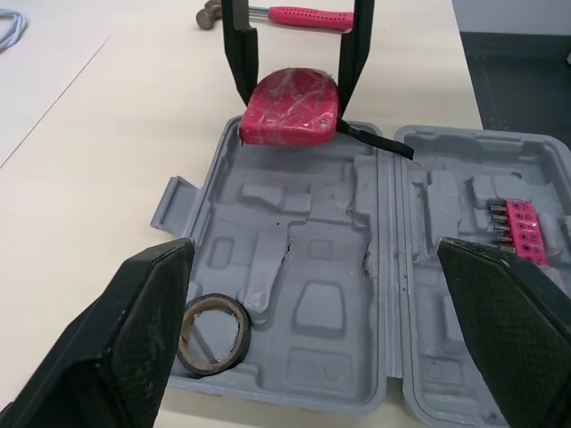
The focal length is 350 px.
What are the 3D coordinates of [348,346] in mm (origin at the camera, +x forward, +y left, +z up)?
(188, -34, -70)

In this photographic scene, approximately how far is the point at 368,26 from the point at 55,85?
34.1cm

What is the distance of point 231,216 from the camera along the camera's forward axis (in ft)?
0.781

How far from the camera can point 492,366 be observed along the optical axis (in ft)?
0.246

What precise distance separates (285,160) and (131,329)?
21.8 centimetres

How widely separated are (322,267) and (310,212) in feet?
0.134

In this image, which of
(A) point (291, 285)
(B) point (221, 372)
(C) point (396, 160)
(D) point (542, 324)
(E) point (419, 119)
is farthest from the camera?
(E) point (419, 119)

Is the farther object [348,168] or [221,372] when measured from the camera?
[348,168]

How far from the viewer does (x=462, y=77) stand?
33.0 centimetres

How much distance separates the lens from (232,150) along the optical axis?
10.71 inches

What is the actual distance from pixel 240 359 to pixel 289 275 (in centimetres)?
5.6

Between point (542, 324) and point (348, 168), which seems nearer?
point (542, 324)

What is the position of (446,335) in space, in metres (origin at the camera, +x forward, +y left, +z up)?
(0.188, -0.087, -0.065)

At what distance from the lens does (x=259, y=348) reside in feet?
0.623

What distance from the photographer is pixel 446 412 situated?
160 millimetres

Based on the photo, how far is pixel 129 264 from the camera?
74mm

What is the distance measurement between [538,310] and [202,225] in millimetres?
194

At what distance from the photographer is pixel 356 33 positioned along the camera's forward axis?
197 mm

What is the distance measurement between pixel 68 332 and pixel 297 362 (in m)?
0.145

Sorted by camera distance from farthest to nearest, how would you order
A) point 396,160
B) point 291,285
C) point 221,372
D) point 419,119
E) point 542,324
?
point 419,119, point 396,160, point 291,285, point 221,372, point 542,324

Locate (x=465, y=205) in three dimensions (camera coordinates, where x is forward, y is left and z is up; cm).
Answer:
(23.3, -12.0, 0.7)

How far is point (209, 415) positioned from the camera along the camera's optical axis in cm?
17.6

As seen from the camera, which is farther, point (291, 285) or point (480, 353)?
point (291, 285)
